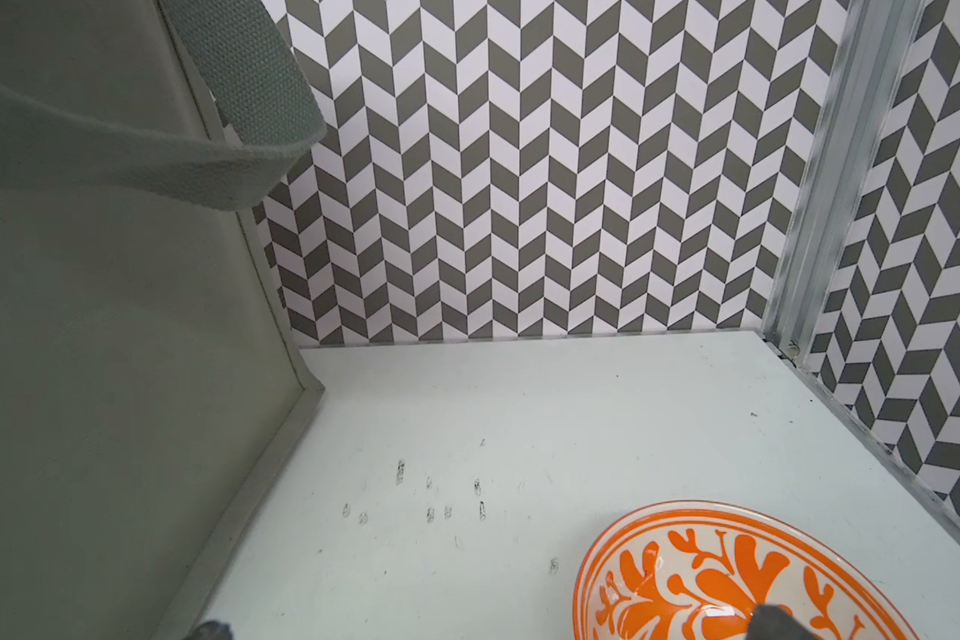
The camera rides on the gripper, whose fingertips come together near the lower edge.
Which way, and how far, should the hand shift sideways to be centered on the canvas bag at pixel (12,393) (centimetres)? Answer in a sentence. Taken left-right from the claw, the canvas bag at pixel (12,393) is located 14.3 centimeters to the left.
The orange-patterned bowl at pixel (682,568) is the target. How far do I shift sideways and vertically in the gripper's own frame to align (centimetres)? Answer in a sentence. To line the gripper up with the orange-patterned bowl at pixel (682,568) in its own frame, it should move 12.1 centimeters to the right and 11.3 centimeters down.
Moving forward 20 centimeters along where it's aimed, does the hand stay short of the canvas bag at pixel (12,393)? nope
